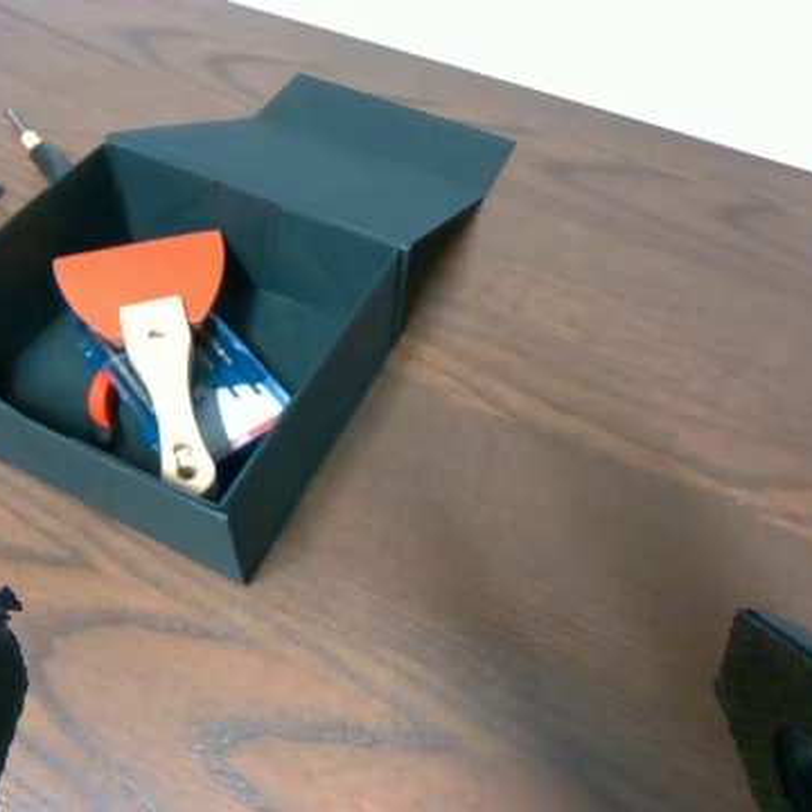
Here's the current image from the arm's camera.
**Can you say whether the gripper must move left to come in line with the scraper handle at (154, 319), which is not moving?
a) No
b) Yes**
b

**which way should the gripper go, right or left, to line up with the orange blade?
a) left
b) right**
a

